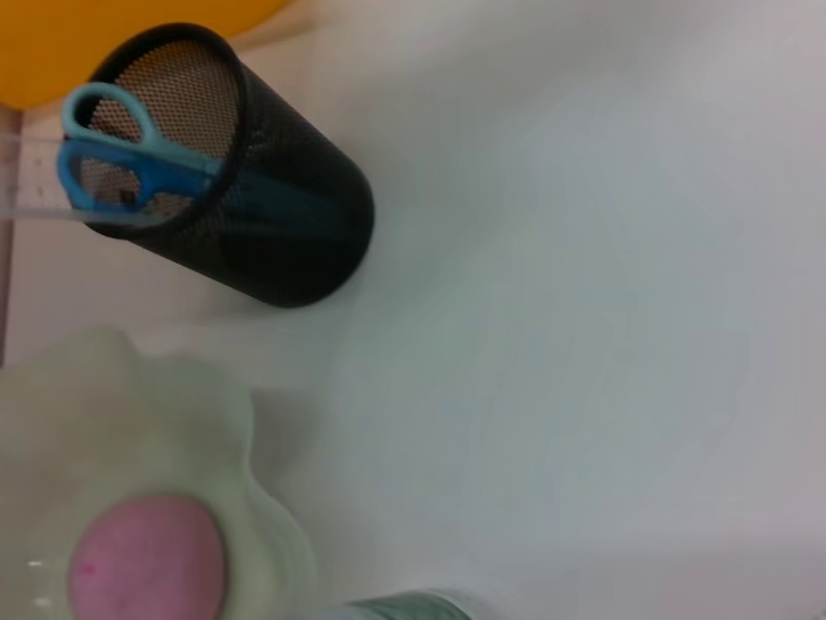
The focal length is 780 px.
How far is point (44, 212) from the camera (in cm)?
27.1
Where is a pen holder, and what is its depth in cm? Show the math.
Position in the image: (279, 226)
Edge pixels: (186, 266), (262, 82)
Size in the image = √((262 - 186)² + (266 - 82)²) = 199 px
Physical size ≈ 7.7 cm
Depth = focal length · physical size / size in the image = 780 · 7.7 / 199 = 30.2 cm
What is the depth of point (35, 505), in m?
0.377
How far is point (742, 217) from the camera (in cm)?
28.9
